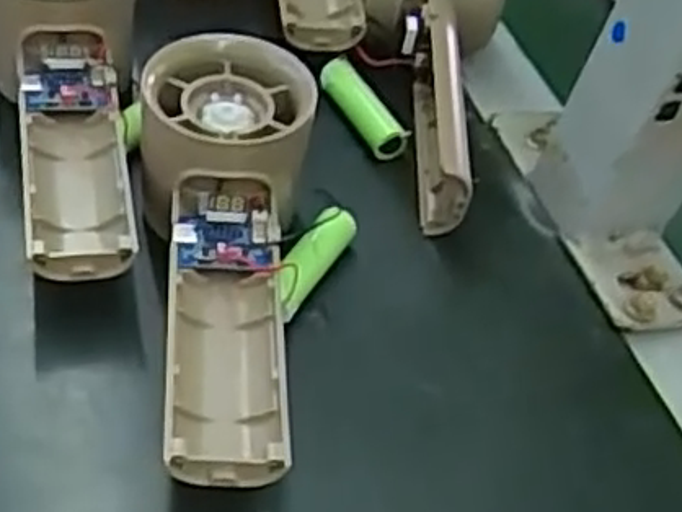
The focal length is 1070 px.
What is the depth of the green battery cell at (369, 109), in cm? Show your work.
Edges: (324, 65), (401, 156)
Real size ≈ 4.7 cm
Size in pixels = √((401 - 324)² + (156 - 65)²) = 119 px
Depth = focal length · real size / size in pixels = 1070 · 4.7 / 119 = 42.3 cm
